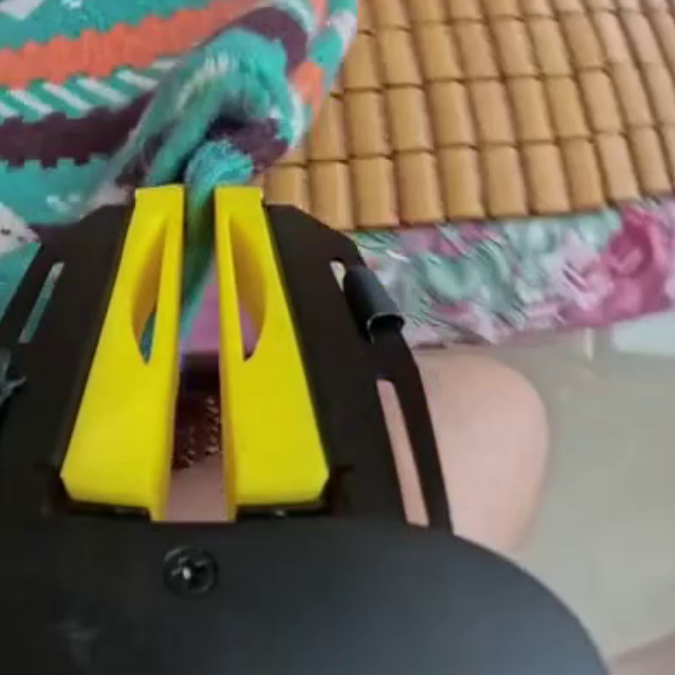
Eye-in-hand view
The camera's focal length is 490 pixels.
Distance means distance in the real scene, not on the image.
| est. distance pixel <278, 373> to pixel <511, 240> | 23.0 centimeters. |
| pixel <271, 465> ↔ pixel <420, 221> distance | 22.1 centimeters. |
| lens-to-pixel <271, 465> distance | 6.9 centimeters. |
